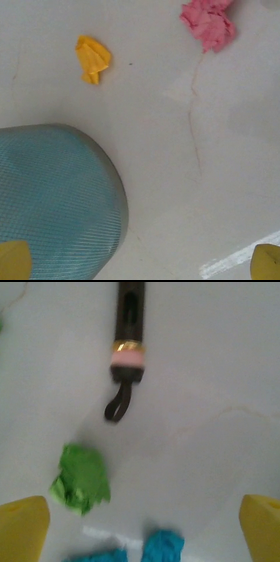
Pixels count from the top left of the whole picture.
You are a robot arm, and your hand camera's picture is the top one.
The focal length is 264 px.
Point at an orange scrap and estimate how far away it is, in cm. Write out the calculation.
Position in the image: (92, 59)
Edges: (82, 80), (97, 40)
Apparent size = √((97 - 82)² + (80 - 40)²) = 43 px
Physical size ≈ 4.5 cm
Distance = focal length · physical size / apparent size = 264 · 4.5 / 43 = 27.6 cm
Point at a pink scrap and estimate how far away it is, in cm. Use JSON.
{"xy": [209, 23], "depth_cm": 20.8}
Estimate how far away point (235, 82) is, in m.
0.232
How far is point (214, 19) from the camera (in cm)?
20.6
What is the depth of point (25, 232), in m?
0.208
